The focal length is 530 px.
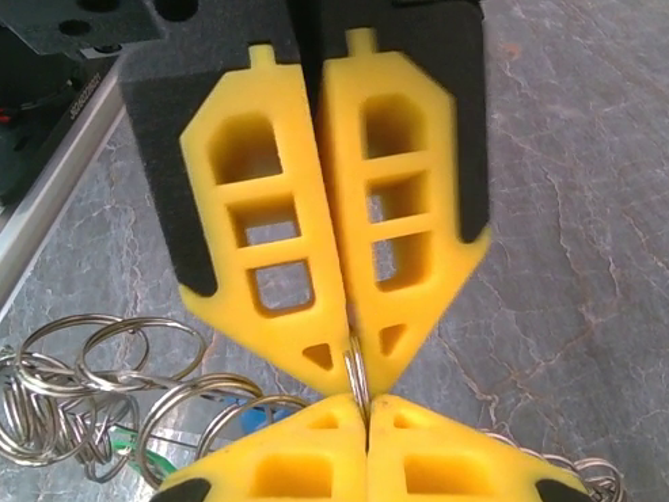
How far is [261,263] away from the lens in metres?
0.088

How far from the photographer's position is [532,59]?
1.243 ft

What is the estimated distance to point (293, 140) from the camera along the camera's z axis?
8.3 centimetres

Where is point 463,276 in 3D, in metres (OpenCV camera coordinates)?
(0.023, 0.004, 0.095)

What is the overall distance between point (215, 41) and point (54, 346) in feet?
0.767

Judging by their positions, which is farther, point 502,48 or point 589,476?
point 502,48

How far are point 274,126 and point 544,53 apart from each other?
1.203 ft

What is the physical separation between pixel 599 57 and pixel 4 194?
409mm

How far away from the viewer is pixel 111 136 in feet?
1.181

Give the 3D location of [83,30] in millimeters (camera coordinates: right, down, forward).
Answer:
(-44, -39, 95)

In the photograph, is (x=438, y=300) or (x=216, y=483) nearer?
(x=216, y=483)

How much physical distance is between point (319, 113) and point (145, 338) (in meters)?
0.202

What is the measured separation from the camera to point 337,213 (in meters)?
0.091

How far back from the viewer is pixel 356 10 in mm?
80

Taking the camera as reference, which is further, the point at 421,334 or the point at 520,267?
the point at 520,267

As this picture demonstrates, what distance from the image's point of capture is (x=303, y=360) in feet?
0.309

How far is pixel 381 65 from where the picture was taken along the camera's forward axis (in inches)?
3.24
